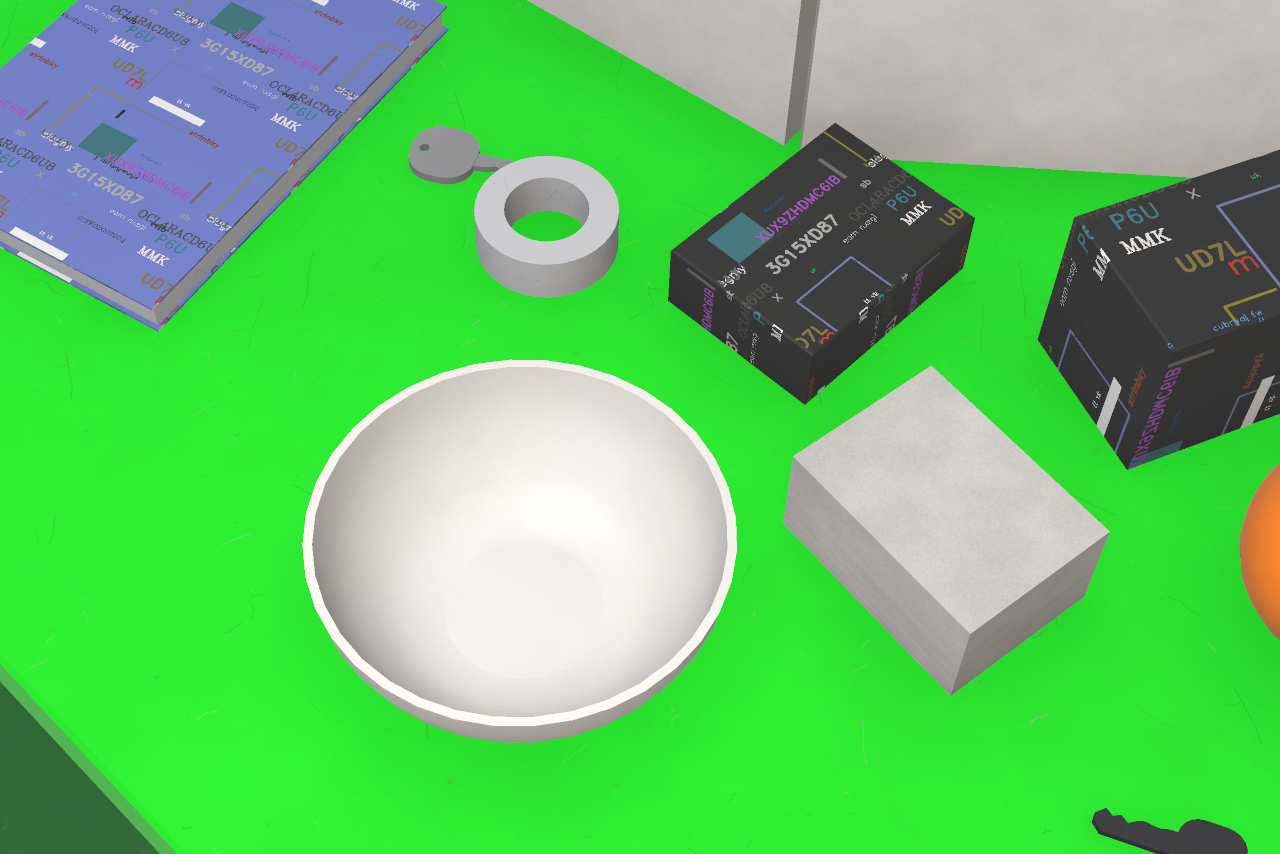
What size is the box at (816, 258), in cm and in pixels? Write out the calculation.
Physical span ≈ 9.6 cm
Edges: (722, 341), (912, 176)
Apparent span = √((912 - 722)² + (341 - 176)²) = 252 px
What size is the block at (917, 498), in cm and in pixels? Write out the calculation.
Physical span ≈ 9.4 cm
Edges: (845, 423), (1042, 627)
Apparent span = √((1042 - 845)² + (627 - 423)²) = 284 px
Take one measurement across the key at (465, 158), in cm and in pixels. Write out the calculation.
Physical span ≈ 3.7 cm
Edges: (410, 148), (501, 166)
Apparent span = √((501 - 410)² + (166 - 148)²) = 93 px
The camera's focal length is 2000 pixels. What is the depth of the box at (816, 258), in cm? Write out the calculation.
Depth = focal length · physical span / apparent span = 2000 · 9.6 / 252 = 76.2 cm
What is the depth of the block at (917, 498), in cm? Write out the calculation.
Depth = focal length · physical span / apparent span = 2000 · 9.4 / 284 = 66.2 cm
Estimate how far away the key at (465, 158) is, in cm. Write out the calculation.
Depth = focal length · physical span / apparent span = 2000 · 3.7 / 93 = 79.6 cm
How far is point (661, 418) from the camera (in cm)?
65.9
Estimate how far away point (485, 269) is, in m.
0.757
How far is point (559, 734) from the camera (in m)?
0.601
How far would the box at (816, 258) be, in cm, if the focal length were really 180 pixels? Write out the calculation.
Depth = focal length · physical span / apparent span = 180 · 9.6 / 252 = 6.9 cm
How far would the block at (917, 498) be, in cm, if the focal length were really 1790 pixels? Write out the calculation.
Depth = focal length · physical span / apparent span = 1790 · 9.4 / 284 = 59.2 cm
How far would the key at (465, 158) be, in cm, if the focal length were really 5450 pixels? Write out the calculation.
Depth = focal length · physical span / apparent span = 5450 · 3.7 / 93 = 216.8 cm
